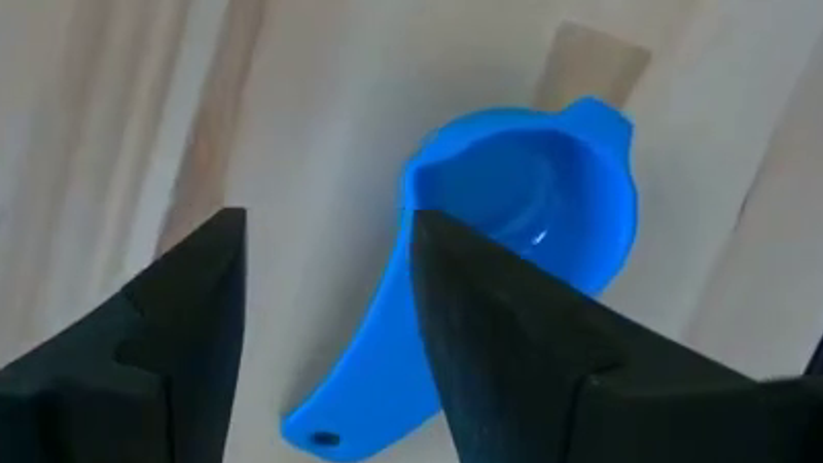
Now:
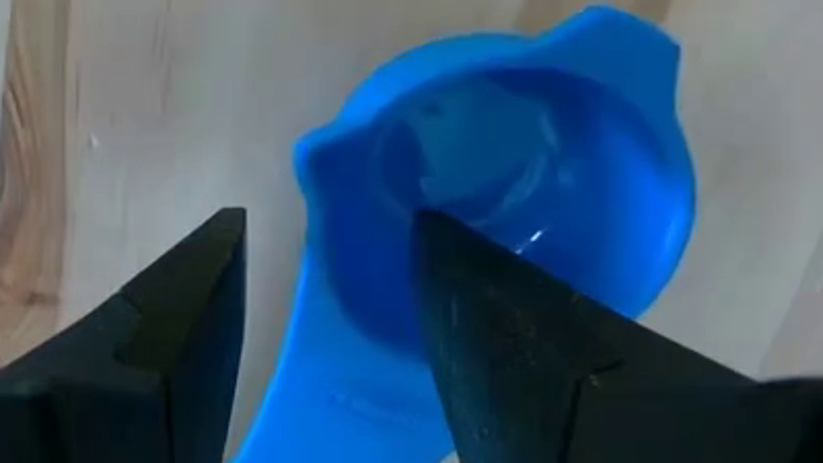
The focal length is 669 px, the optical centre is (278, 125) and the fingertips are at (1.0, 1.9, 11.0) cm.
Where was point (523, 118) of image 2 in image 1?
[539, 162]
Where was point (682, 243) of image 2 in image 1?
[628, 246]
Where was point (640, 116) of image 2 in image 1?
[608, 166]
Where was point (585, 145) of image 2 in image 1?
[572, 182]
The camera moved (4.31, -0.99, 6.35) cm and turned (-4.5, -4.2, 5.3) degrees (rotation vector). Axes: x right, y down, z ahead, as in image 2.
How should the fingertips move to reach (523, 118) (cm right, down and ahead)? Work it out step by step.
In image 1: (539, 162)
Lens distortion: small
With the camera's turn undone = (539, 162) rotated by (4.5, 4.2, -5.3) degrees = (597, 82)
Disparity in x = 597 - 523 = 74 px
Pixels from centre = 597 - 278 = 319 px
Depth = (focal length × move right - pixels from centre × move ahead) / disparity = (669 × 4.31 - 319 × 6.35) / 74 = (2883.39 - 2025.65) / 74 = 857.74 / 74 = 11.6 cm
Right of the camera = (x - centre x) × depth / focal length = (523 - 278) × 11.6 / 669 = 4.2 cm
Down from the camera = (y - centre y) × depth / focal length = (118 - 125) × 11.6 / 669 = -0.1 cm
Offset = (right, down, depth) - fingertips = (4.2, -0.1, 11.6) - (1.0, 1.9, 11.0) = (3.2, -2.0, 0.6) cm
Between the fingers? maybe
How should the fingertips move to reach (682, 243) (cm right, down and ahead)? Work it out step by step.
In image 1: (628, 246)
Lens distortion: small
With the camera's turn undone = (628, 246) rotated by (4.5, 4.2, -5.3) degrees = (697, 160)
Disparity in y = 160 - 243 = -83 px
Pixels from centre = 160 - 125 = 35 px
Depth = (focal length × move down - pixels from centre × move ahead) / disparity = (669 × (-0.99) - 35 × 6.35) / (-83) = (-662.31 - 222.25) / (-83) = -884.56 / (-83) = 10.7 cm
Right of the camera = (x - centre x) × depth / focal length = (682 - 278) × 10.7 / 669 = 6.5 cm
Down from the camera = (y - centre y) × depth / focal length = (243 - 125) × 10.7 / 669 = 1.9 cm
Offset = (right, down, depth) - fingertips = (6.5, 1.9, 10.7) - (1.0, 1.9, 11.0) = (5.5, 0.0, -0.3) cm
Between the fingers? no
